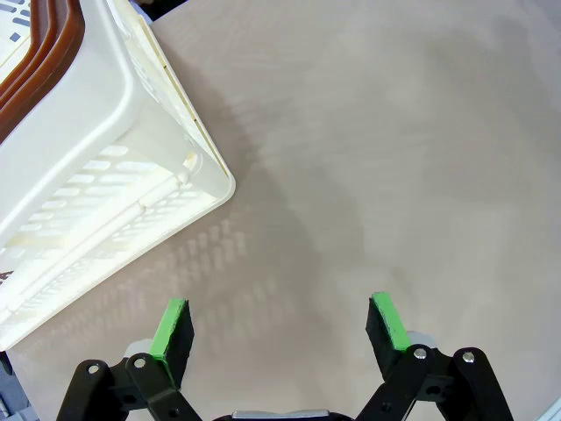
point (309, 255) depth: 25.0 cm
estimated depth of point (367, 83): 26.2 cm
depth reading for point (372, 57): 26.5 cm
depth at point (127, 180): 14.8 cm
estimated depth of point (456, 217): 24.0 cm
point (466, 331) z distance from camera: 22.7 cm
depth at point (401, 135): 25.3 cm
